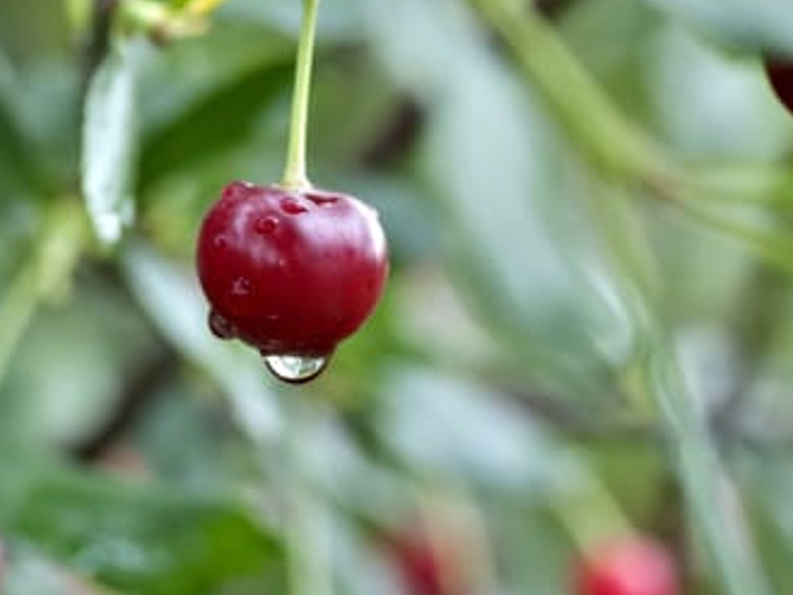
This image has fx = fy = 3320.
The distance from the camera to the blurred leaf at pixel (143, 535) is 37.2 cm.
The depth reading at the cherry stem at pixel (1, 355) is 38.6 cm.
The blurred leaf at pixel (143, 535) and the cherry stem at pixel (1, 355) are 3.0 cm apart.
